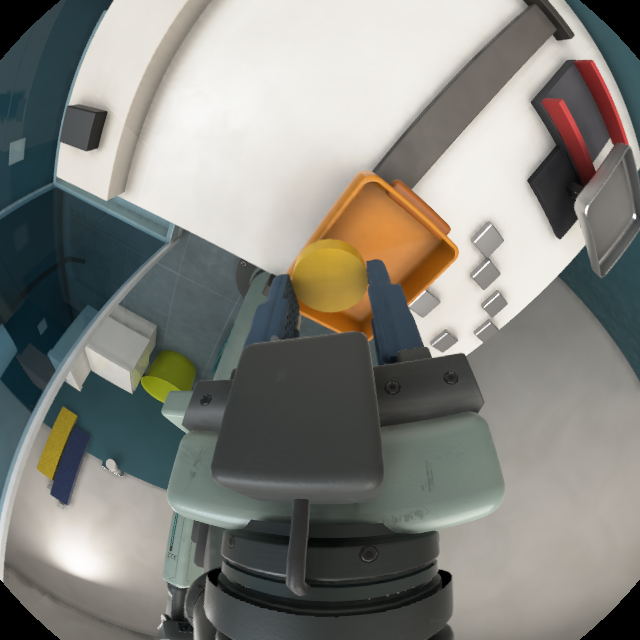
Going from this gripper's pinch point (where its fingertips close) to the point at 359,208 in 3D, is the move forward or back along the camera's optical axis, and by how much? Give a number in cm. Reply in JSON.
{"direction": "forward", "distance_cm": 2.7}

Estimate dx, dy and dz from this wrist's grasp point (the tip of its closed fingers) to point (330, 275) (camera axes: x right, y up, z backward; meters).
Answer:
(0.000, 0.005, 0.006)

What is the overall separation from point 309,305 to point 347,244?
0.157 ft

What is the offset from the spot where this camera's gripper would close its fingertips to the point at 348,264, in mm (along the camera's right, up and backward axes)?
(10, 11, 11)

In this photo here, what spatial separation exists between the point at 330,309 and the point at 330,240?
47mm

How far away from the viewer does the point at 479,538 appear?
81.2 centimetres

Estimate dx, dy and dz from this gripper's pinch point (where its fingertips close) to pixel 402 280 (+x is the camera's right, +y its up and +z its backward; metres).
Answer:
(0.072, 0.015, -0.069)

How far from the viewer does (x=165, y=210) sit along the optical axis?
0.235 meters

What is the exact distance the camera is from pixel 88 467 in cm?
117.2

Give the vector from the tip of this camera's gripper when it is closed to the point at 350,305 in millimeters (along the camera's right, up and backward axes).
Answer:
(14, -12, -9)

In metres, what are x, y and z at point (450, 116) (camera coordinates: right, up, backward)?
(0.121, 0.188, -0.152)

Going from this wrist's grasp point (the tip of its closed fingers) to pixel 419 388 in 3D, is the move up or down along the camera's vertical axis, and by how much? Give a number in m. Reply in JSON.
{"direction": "down", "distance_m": 0.041}

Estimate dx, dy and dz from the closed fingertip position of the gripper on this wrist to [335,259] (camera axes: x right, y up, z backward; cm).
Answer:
(0.2, 1.4, 1.3)

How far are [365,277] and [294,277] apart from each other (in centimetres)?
4.4

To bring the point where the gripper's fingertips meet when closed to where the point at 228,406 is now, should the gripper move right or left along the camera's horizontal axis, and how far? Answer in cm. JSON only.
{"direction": "left", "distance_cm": 2.6}

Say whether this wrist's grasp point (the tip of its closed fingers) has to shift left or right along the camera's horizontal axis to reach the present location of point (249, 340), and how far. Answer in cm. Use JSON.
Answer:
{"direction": "left", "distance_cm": 3.9}

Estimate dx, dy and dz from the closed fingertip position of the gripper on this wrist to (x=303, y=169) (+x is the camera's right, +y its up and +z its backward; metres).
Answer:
(-0.023, 0.126, -0.056)

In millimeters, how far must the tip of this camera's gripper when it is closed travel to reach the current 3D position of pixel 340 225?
68

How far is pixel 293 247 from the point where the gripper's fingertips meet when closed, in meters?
0.135

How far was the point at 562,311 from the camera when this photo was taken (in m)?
1.014
